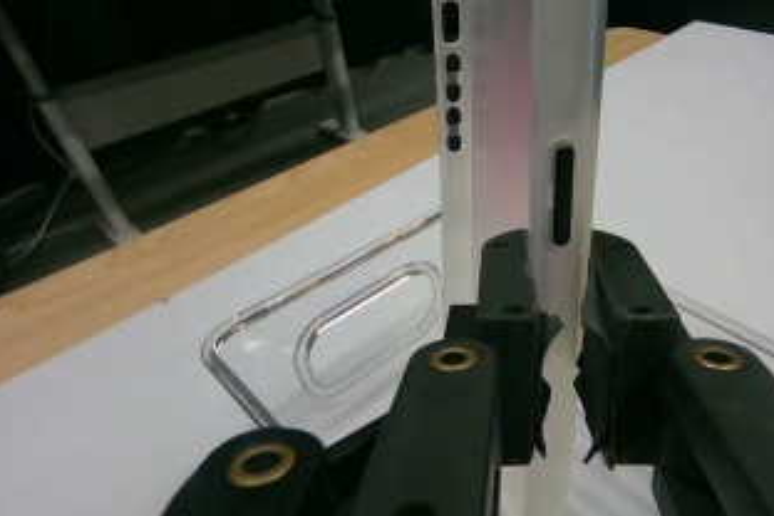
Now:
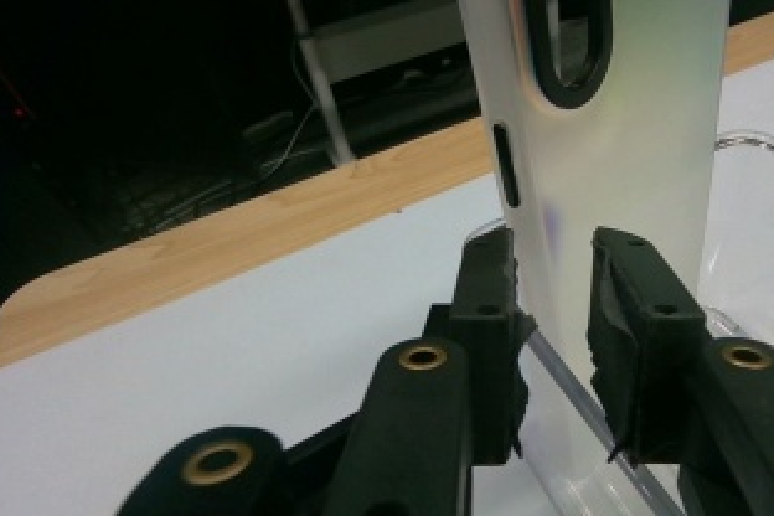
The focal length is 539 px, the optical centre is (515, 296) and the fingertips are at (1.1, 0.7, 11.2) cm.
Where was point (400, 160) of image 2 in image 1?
[167, 241]
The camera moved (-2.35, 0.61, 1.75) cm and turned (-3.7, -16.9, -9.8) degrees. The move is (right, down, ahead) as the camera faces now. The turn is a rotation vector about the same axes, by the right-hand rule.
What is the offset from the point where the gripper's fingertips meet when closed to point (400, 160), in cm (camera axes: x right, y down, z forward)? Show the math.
Match in image 1: (167, 241)
Lens distortion: small, but the shift is too small to rely on once the turn is undone
Depth ~ 34.9 cm
Right of the camera = (x - centre x) * depth / focal length = (400 - 515) * 34.9 / 539 = -7.4 cm
Down from the camera = (y - centre y) * depth / focal length = (160 - 296) * 34.9 / 539 = -8.8 cm
Offset = (right, down, depth) - fingertips = (-7.4, -8.8, 34.9) - (1.1, 0.7, 11.2) = (-8.5, -9.5, 23.7) cm
Is that point where the fingertips would close? no
